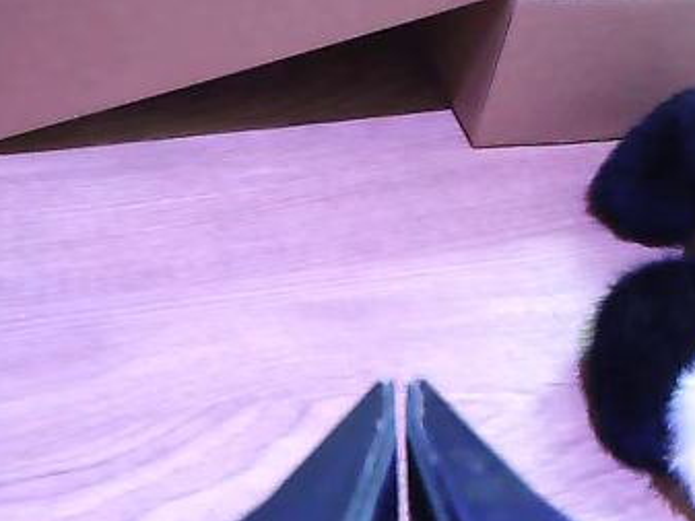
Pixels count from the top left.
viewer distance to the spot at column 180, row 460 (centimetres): 23.1
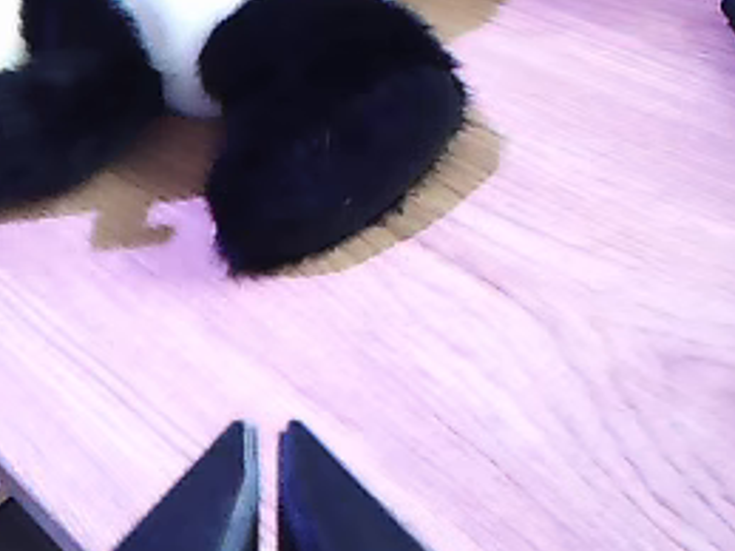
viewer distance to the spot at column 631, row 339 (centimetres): 25.9
